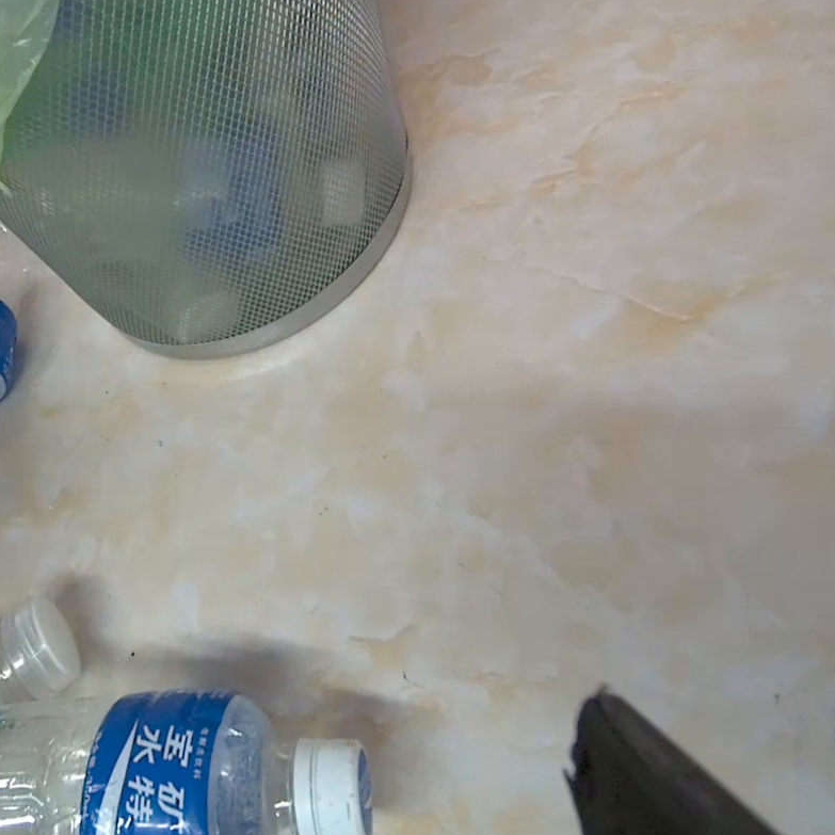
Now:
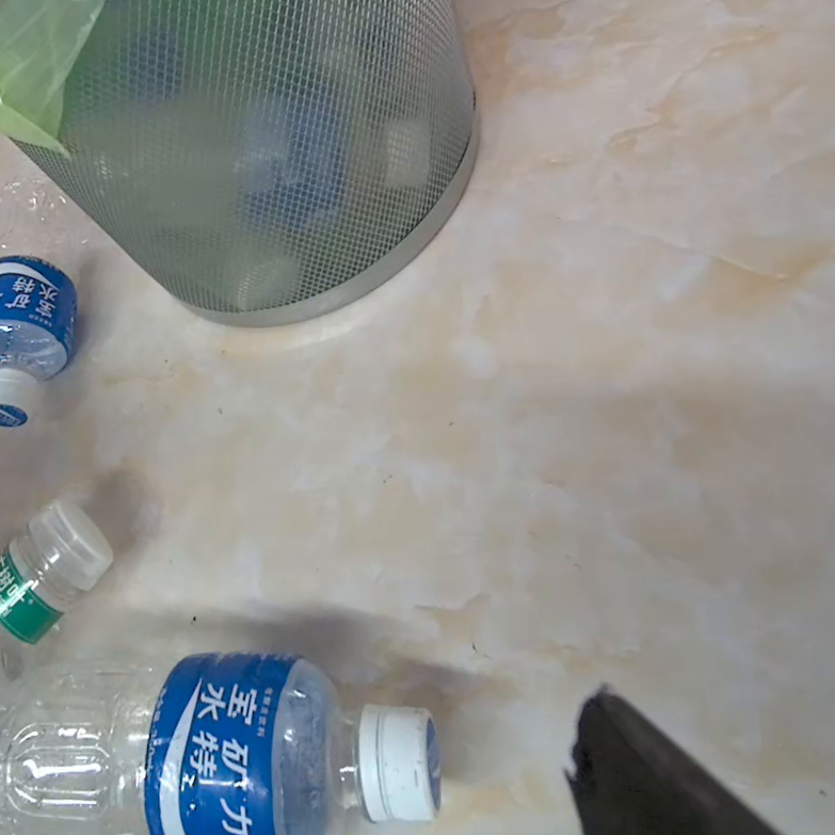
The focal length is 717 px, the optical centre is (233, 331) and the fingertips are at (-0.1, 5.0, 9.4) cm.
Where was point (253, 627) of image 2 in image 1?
[189, 663]
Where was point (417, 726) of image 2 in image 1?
[349, 758]
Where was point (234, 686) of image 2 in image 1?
[170, 727]
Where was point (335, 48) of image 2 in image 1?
[272, 95]
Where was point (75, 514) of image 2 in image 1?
[13, 549]
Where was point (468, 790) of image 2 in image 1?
[398, 819]
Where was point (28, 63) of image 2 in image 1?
out of view
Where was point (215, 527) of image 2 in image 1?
[154, 561]
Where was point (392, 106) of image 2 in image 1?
[327, 149]
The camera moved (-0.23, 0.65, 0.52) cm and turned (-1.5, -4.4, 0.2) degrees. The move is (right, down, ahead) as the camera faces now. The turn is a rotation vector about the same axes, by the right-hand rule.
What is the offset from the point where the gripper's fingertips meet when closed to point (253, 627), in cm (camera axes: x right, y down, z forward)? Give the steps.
Match in image 1: (189, 663)
Lens distortion: small, but non-square pixels can throw off triangulation
Depth by eye ≈ 31.0 cm
Right of the camera ≈ 0.9 cm
Down from the camera ≈ 12.0 cm
From the fingertips = (right, down, depth) − fingertips = (0.9, 12.0, 31.0) − (-0.1, 5.0, 9.4) = (1.0, 7.0, 21.6) cm
Would the fingertips close on that exact spot? no
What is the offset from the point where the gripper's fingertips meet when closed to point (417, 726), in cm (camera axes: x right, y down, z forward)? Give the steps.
Match in image 1: (349, 758)
Lens distortion: small, but non-square pixels can throw off triangulation
Depth by eye ≈ 22.8 cm
Right of the camera ≈ 5.9 cm
Down from the camera ≈ 11.8 cm
From the fingertips = (right, down, depth) − fingertips = (5.9, 11.8, 22.8) − (-0.1, 5.0, 9.4) = (6.0, 6.8, 13.4) cm
Would the fingertips close on that exact spot? no
